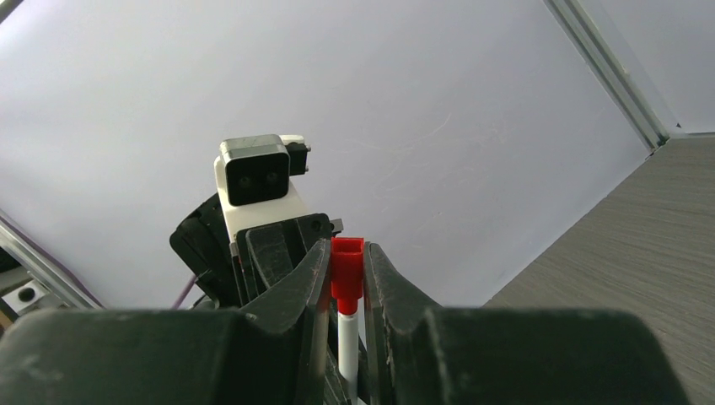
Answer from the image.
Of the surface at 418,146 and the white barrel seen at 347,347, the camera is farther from the surface at 418,146.
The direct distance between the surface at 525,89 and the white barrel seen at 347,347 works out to 687 mm.
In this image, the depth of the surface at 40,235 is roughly 661 mm.
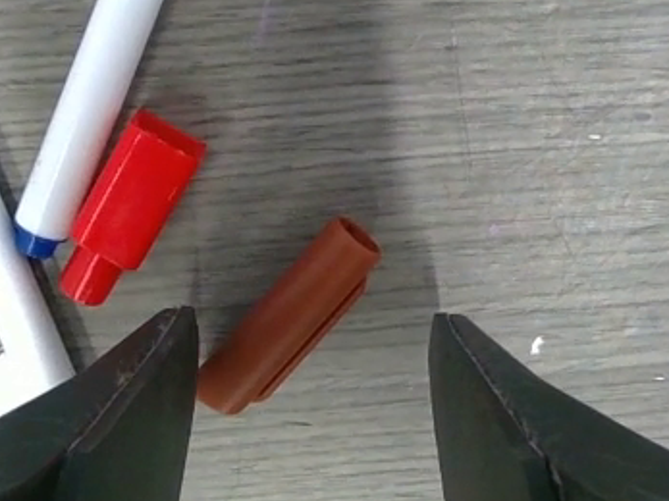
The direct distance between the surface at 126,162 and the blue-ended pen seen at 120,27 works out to 21 mm.
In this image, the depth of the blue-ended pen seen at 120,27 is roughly 128 mm.
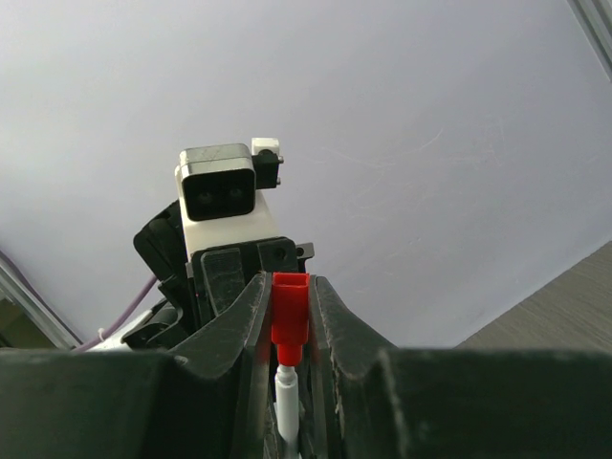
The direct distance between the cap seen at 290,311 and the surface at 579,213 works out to 761 mm.
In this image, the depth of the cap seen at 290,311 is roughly 132 mm.
